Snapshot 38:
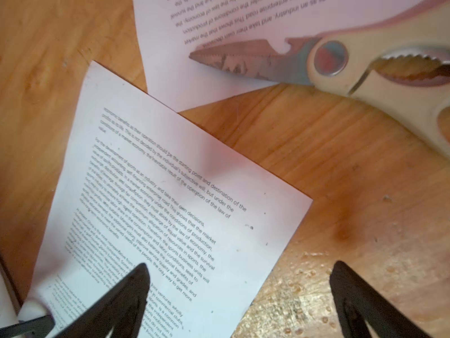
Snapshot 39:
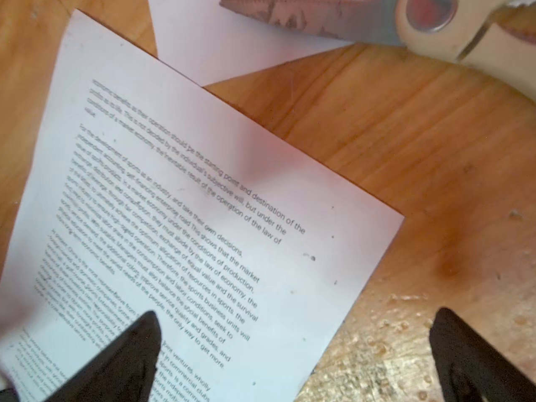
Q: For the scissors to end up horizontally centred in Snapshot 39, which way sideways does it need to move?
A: Left
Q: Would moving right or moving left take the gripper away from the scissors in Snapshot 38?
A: Left
